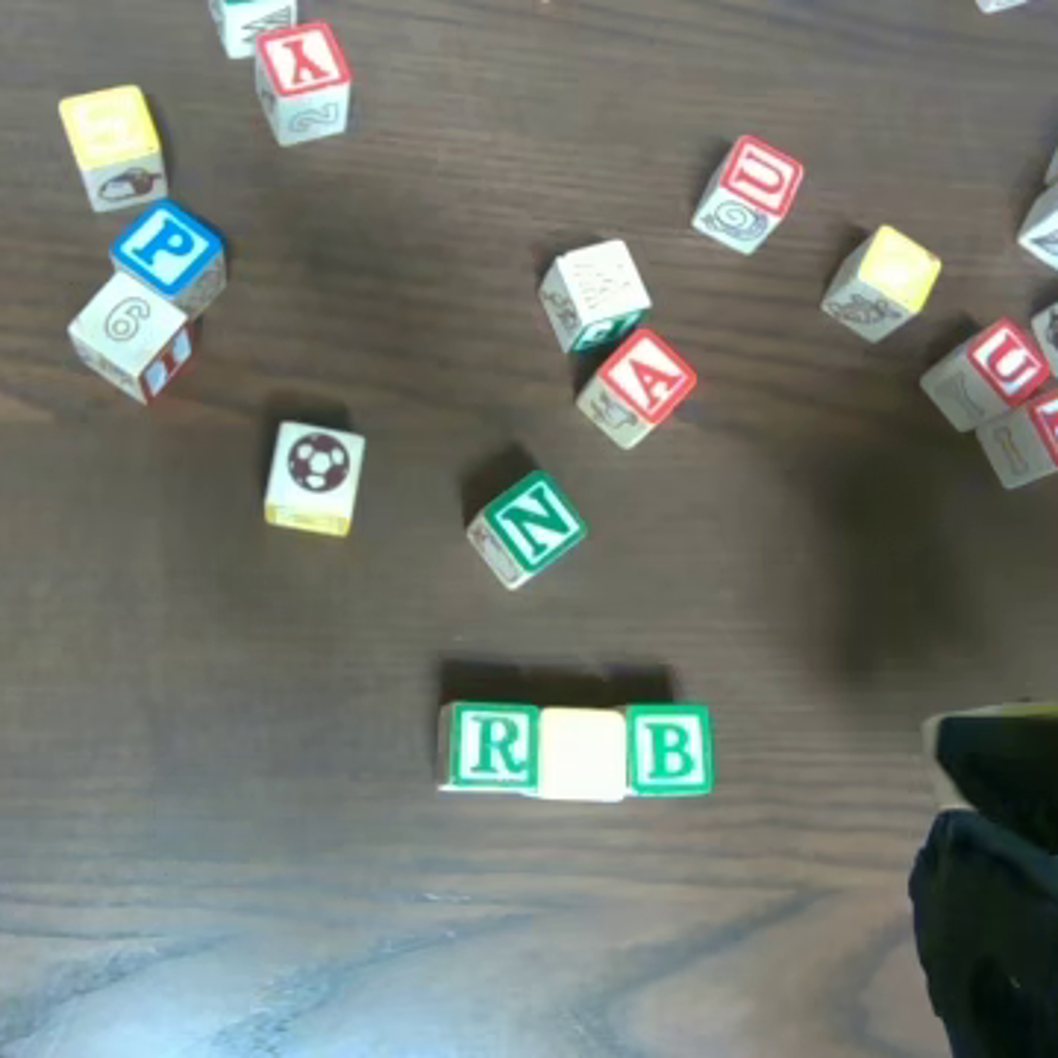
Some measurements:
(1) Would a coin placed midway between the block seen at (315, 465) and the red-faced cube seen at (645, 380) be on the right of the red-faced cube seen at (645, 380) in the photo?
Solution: no
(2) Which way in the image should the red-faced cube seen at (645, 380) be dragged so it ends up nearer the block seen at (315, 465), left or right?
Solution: left
